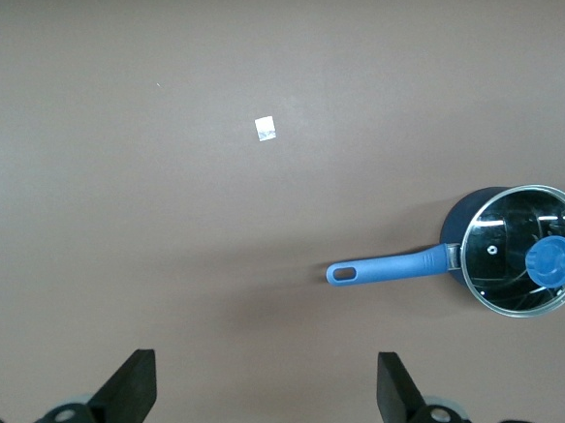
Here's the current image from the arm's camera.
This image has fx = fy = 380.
> Depth estimate for the spot at pixel column 449, row 177, please. Give it in cm. Roughly is fine.
~54 cm
> Distance, the small pale scrap @ column 264, row 129 to the spot at pixel column 439, row 75 in cm? Roughly is fine.
~26 cm
> Camera-to-small pale scrap @ column 264, row 129 range in cm? Roughly is fine.
~53 cm
> Looking at this photo, would you say the spot at pixel column 268, row 337 is nearer to the camera than the spot at pixel column 381, row 272?
No
> The spot at pixel column 381, row 272 to the spot at pixel column 508, row 60, how far in cm? Roughly is fine.
~36 cm
> Camera-to-spot at pixel column 439, row 75 range in cm? Roughly is fine.
~52 cm
> At what distance from the camera does the spot at pixel column 490, row 319 appear in cm? Roughly is fine.
~56 cm
